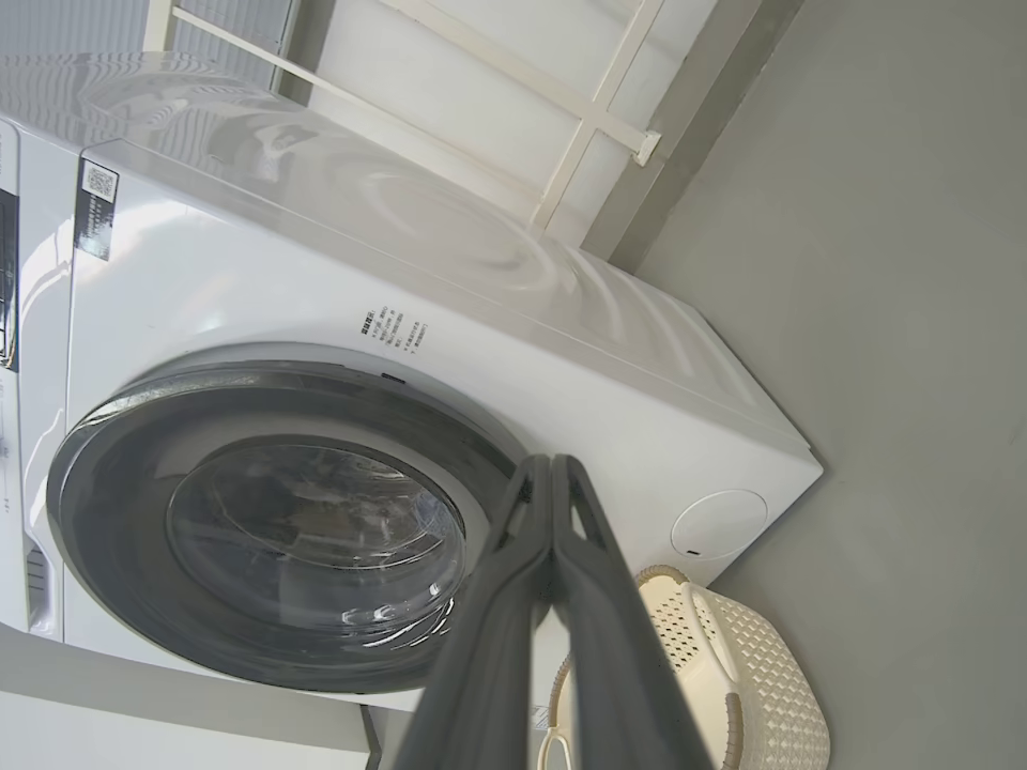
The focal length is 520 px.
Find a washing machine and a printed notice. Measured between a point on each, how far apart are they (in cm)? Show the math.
Washing machine: at (262, 345), depth ≈ 38.8 cm
Printed notice: at (391, 327), depth ≈ 39.1 cm
Gap across the image ≈ 9.6 cm
Depth gap = 39.1 − 38.8 = 0.3 cm
Distance = √(gap across the image² + depth gap²) = √(9.6² + 0.3²) = 9.6 cm
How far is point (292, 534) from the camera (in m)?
0.578
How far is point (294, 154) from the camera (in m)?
0.481
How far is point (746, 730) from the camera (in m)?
0.367
